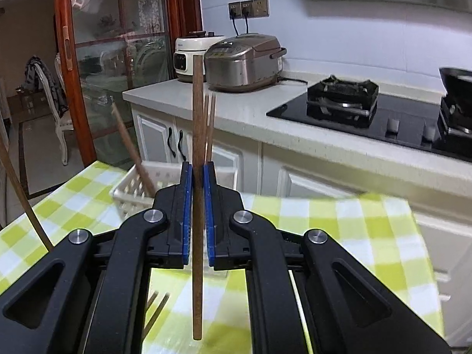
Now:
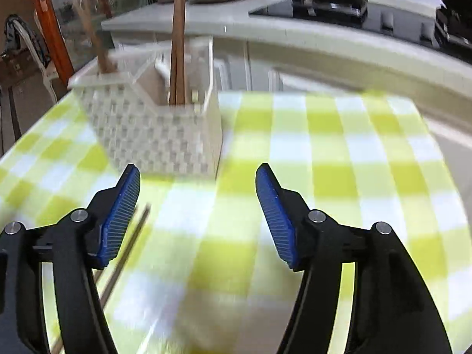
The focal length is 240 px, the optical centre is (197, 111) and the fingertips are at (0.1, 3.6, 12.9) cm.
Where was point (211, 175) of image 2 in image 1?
[222, 273]
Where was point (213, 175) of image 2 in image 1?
[224, 273]
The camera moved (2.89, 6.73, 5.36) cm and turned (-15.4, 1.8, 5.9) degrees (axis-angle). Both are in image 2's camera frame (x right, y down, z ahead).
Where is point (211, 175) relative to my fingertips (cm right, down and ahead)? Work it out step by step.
In image 1: (222, 273)
Lens distortion: too large to triangulate
Depth by eye: about 27.4 cm
Right of the camera: about 1.6 cm
Down from the camera: about 7.5 cm
Offset = (right, down, depth) - fingertips = (1.6, 7.5, 27.4) - (0.1, 3.6, 12.9) = (1.5, 3.9, 14.5) cm
Would the fingertips close on that exact spot? no
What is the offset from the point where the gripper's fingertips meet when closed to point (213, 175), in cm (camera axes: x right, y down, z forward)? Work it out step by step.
In image 1: (224, 273)
Lens distortion: too large to triangulate
Depth by eye: about 27.4 cm
Right of the camera: about 1.8 cm
Down from the camera: about 7.5 cm
Offset = (right, down, depth) - fingertips = (1.8, 7.5, 27.4) - (0.1, 3.6, 12.9) = (1.7, 3.9, 14.5) cm
Would the fingertips close on that exact spot? no
